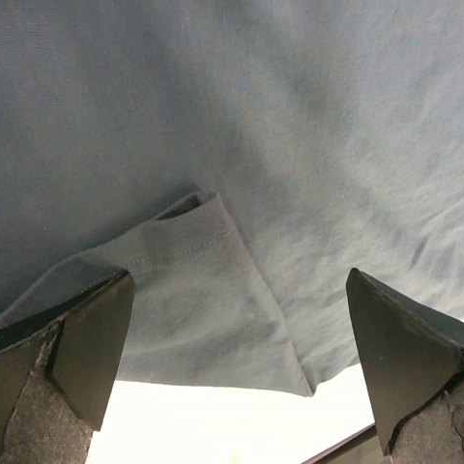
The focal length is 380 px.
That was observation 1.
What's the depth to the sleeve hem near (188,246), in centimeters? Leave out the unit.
15.2
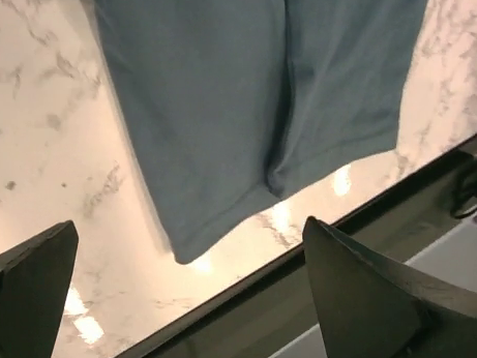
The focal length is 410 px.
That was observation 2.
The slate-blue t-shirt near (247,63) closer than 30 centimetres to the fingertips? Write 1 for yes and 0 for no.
1
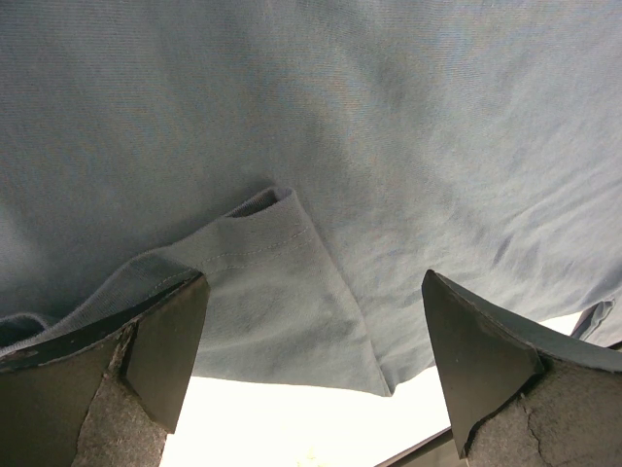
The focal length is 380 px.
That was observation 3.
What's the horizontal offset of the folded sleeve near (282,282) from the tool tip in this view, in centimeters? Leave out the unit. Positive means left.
1.3
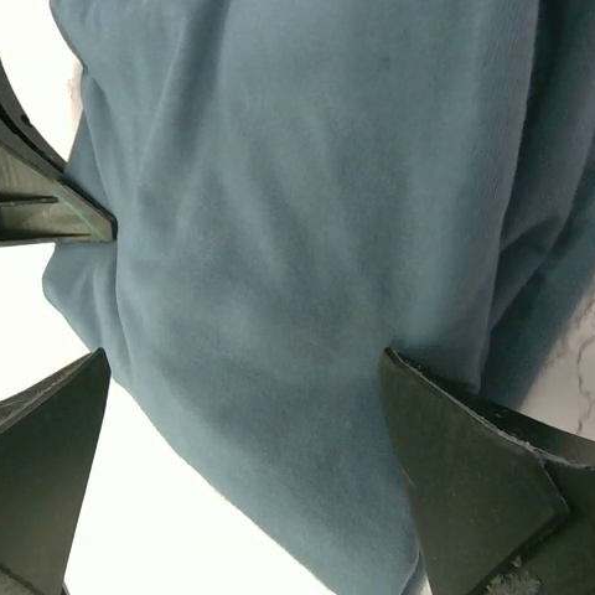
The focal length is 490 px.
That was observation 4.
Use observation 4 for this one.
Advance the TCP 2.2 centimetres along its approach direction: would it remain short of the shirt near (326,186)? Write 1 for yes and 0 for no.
1
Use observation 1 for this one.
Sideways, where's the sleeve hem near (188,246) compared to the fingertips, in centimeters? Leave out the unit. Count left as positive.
2.0
